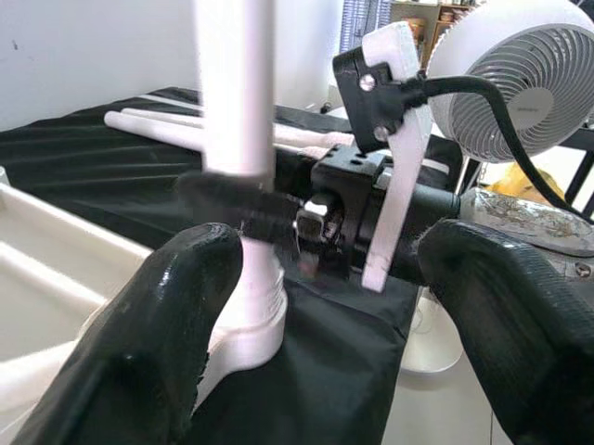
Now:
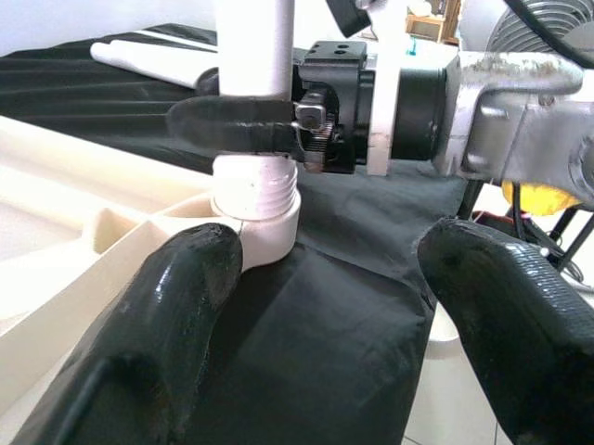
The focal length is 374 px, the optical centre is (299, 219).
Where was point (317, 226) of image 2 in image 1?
hidden
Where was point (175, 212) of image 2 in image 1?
hidden
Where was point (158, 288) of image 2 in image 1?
on the gripper
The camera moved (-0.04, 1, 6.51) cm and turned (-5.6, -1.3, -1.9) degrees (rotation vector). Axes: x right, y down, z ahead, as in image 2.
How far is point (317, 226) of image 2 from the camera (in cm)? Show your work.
Match in image 1: hidden, so can't triangulate
Estimated depth ≈ 31.4 cm
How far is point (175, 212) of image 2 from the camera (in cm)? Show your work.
Match in image 1: hidden, so can't triangulate
Estimated depth ≈ 21.7 cm
